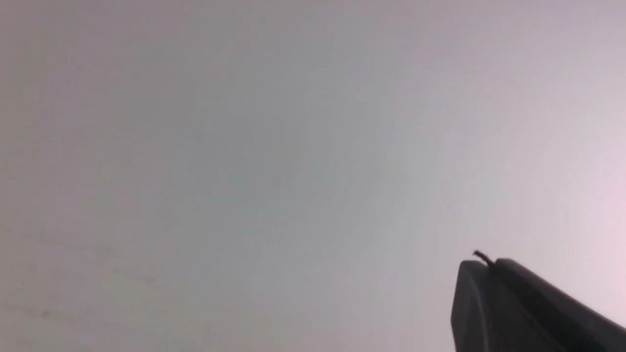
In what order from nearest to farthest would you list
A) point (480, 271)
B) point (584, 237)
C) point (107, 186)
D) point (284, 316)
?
point (480, 271), point (107, 186), point (284, 316), point (584, 237)

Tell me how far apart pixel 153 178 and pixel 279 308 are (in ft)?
0.483

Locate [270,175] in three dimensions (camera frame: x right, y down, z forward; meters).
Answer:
(-0.037, -0.005, 0.356)

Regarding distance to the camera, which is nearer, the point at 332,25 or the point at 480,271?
the point at 480,271

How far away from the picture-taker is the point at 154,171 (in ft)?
1.122

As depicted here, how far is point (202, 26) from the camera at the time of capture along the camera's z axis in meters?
0.339

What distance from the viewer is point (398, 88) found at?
36.6 cm

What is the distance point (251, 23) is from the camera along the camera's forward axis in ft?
1.128

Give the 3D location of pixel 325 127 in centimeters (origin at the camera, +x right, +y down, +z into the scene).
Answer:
(0.8, -4.4, 35.9)

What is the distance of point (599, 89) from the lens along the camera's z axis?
39.5 cm

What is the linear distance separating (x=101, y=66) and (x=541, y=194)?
378 mm

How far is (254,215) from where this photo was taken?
0.357 meters

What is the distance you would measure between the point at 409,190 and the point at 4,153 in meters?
0.314

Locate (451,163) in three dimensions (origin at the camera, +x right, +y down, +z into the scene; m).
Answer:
(0.116, -0.016, 0.379)

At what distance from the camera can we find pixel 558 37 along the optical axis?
1.262 feet

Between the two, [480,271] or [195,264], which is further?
[195,264]

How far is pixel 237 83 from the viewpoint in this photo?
34.6 centimetres

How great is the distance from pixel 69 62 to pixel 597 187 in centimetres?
45.4

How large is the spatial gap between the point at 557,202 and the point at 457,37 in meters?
0.173

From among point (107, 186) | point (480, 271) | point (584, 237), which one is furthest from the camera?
point (584, 237)

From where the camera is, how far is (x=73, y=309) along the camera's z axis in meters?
0.344

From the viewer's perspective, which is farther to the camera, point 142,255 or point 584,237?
point 584,237

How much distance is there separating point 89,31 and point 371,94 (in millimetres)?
219
